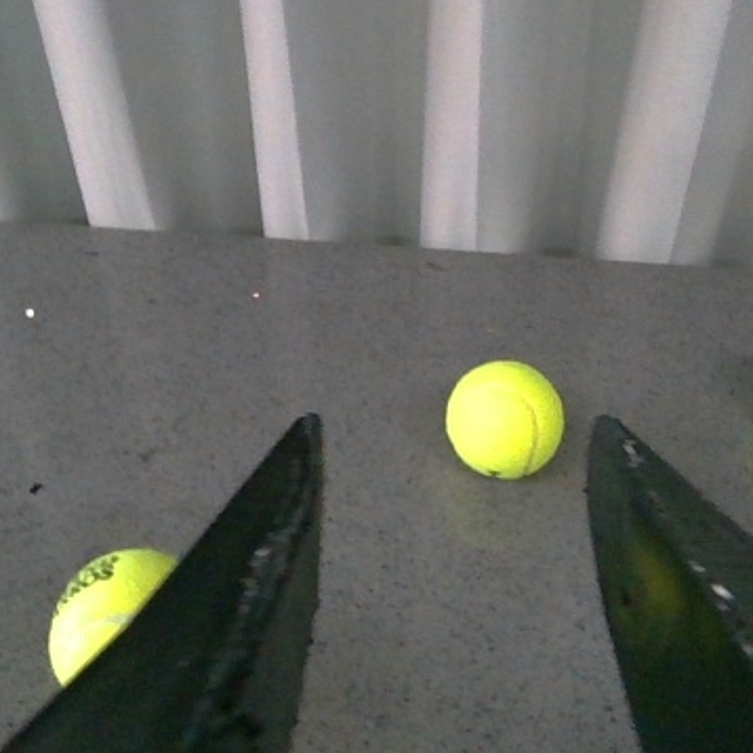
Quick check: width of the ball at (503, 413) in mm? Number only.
66
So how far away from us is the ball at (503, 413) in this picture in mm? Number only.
464
